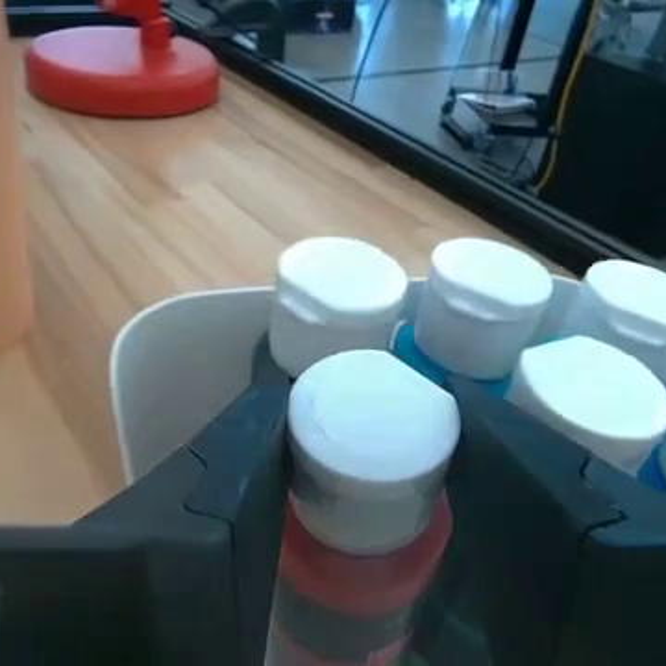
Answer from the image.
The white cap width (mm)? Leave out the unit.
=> 24
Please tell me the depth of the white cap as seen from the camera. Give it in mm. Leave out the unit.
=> 91
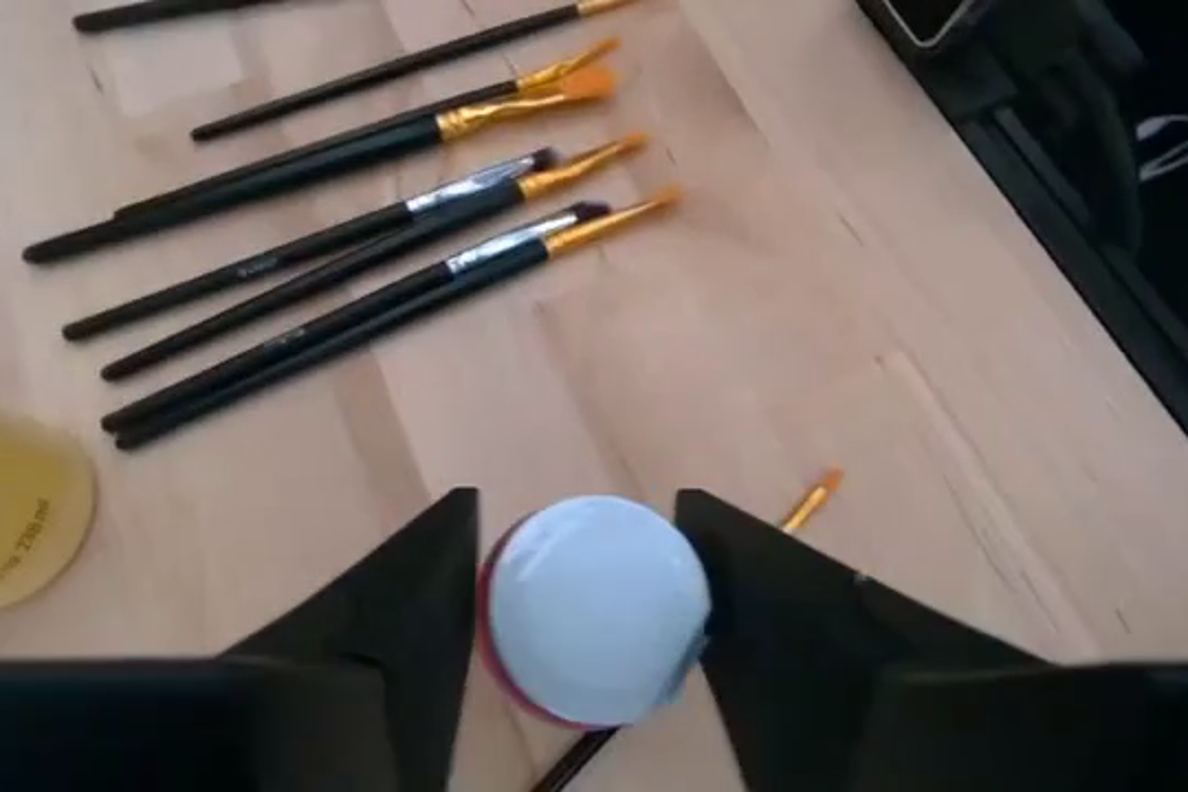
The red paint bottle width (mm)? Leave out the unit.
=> 27
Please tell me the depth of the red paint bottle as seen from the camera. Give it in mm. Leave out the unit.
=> 82
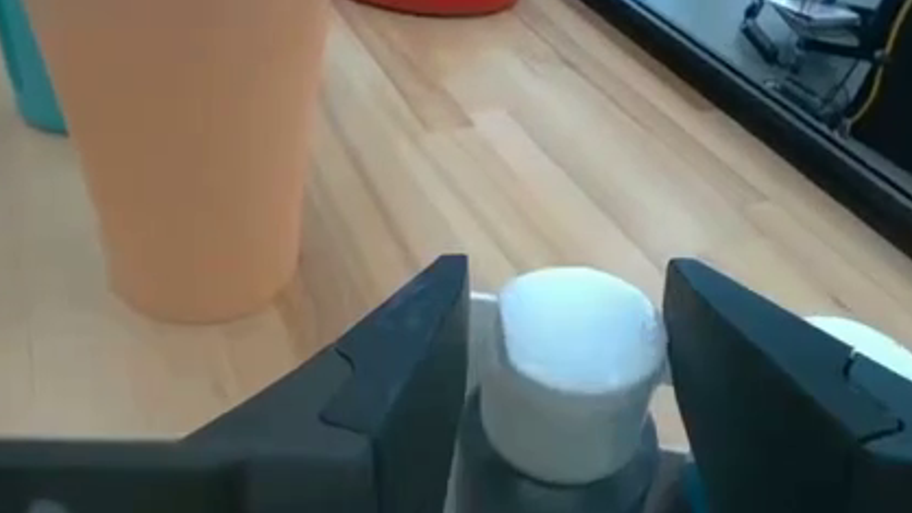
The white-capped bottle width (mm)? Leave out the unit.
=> 24
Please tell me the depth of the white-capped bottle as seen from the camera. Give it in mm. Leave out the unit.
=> 99
